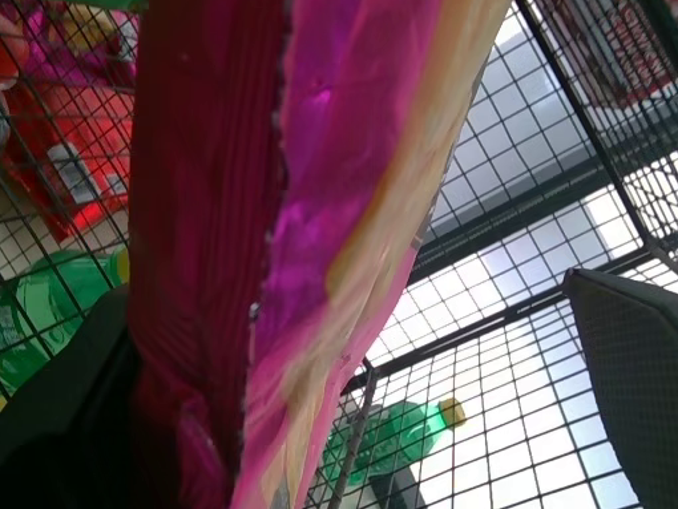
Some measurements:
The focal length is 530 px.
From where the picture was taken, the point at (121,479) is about 6.3 cm away.
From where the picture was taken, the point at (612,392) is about 8.7 cm away.
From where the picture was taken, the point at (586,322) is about 9.6 cm away.
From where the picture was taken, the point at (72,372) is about 6.3 cm away.
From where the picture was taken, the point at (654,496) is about 7.5 cm away.
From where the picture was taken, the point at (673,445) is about 7.0 cm away.
